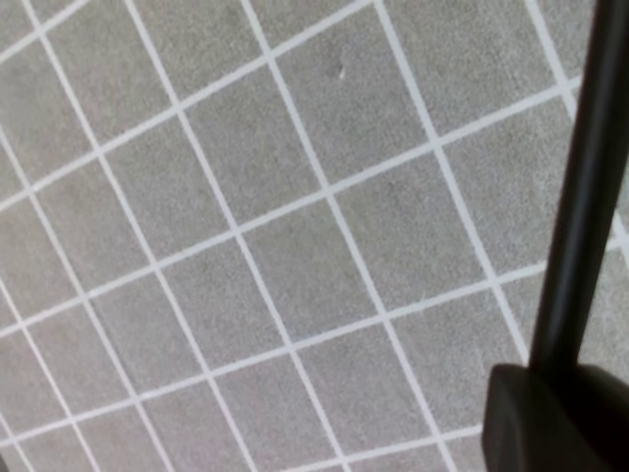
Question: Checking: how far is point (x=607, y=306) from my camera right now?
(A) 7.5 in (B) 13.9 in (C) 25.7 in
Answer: A

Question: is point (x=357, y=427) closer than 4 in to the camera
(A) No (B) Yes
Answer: A

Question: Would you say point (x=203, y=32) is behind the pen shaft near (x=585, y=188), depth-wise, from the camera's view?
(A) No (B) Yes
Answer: B

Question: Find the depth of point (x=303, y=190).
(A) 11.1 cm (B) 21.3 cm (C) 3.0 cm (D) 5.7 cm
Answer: B

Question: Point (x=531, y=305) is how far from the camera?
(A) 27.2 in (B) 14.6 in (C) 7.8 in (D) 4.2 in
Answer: C

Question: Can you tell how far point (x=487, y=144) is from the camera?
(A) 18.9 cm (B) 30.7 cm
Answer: A

